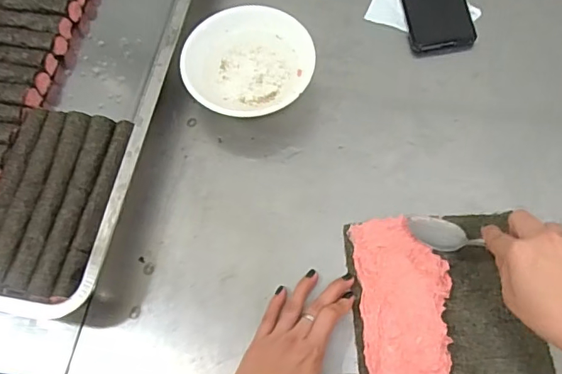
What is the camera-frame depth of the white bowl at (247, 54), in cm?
55.0
